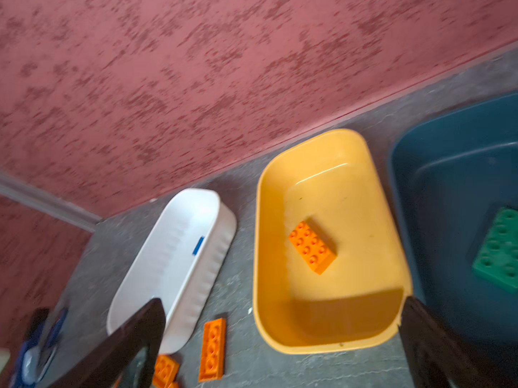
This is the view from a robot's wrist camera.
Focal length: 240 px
the yellow tub at (x=348, y=314) vertical alignment error from the gripper's centerline, hand camera	16 cm down.
the yellow tub at (x=348, y=314) lateral side relative to the gripper	Right.
forward gap from the jaw tips along the approach axis to the yellow tub at (x=348, y=314)	11 cm.
forward gap from the jaw tips along the approach axis to the green brick at (x=510, y=249)	10 cm.
